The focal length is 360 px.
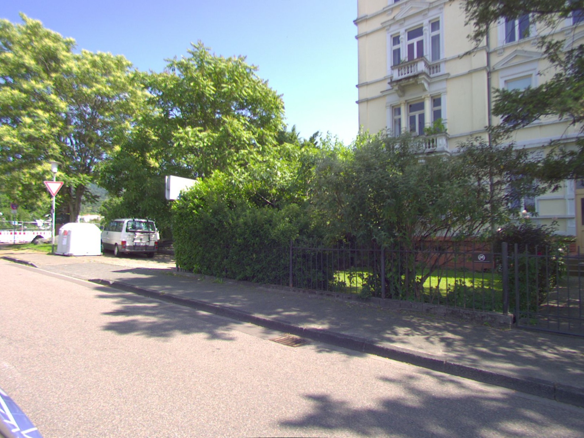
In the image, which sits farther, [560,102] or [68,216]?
[68,216]

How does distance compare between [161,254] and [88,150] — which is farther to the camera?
[88,150]

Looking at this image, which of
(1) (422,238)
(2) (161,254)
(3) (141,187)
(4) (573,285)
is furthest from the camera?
(2) (161,254)

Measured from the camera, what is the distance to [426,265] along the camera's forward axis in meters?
6.79

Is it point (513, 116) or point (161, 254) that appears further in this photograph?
point (161, 254)

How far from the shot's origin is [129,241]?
56.5 feet

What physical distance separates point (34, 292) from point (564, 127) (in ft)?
61.4

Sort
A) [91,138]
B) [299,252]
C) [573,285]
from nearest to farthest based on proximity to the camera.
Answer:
[299,252] → [573,285] → [91,138]

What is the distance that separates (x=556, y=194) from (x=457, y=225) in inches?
461

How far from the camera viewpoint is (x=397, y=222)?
6957mm

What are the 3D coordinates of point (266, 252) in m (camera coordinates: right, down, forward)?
(-0.63, 0.81, 8.96)

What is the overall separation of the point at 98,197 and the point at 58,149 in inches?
227

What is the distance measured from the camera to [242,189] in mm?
11889

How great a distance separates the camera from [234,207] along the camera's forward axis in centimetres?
1108

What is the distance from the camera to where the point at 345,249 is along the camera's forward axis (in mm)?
7504

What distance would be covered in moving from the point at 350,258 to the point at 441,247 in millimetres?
2960

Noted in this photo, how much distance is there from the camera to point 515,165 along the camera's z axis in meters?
6.28

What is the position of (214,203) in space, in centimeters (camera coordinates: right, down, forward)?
(-215, -41, 1007)

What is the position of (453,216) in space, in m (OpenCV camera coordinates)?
(2.67, -0.03, 6.07)

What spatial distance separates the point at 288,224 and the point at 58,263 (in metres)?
10.9

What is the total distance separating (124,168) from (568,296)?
1850 cm

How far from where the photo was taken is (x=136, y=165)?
58.8 ft

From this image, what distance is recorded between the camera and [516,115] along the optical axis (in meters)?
5.94
